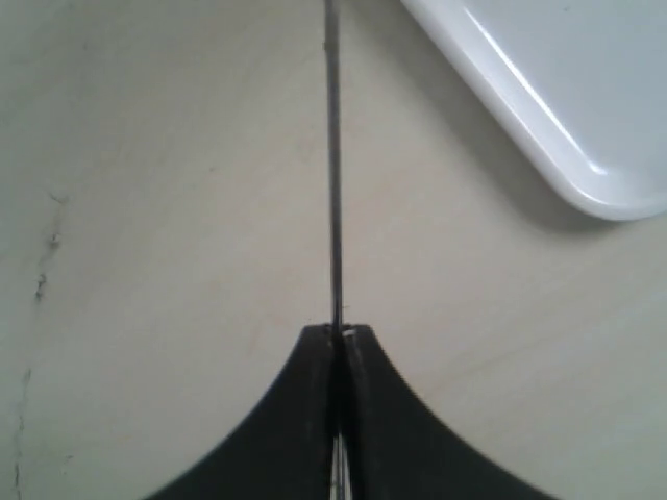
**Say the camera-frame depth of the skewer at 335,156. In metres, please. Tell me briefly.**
It's roughly 0.216 meters from the lens.

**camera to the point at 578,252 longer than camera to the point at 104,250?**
No

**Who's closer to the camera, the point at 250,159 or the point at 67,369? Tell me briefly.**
It's the point at 250,159.

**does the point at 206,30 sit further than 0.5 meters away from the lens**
No

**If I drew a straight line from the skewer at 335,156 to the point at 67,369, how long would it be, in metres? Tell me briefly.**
0.175 meters

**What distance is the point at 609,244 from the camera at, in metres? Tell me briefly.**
Maybe 0.205 meters.

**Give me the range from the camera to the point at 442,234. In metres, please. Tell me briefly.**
I'd estimate 0.215 meters.

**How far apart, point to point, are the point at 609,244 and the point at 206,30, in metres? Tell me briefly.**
Somewhere around 0.184 meters.

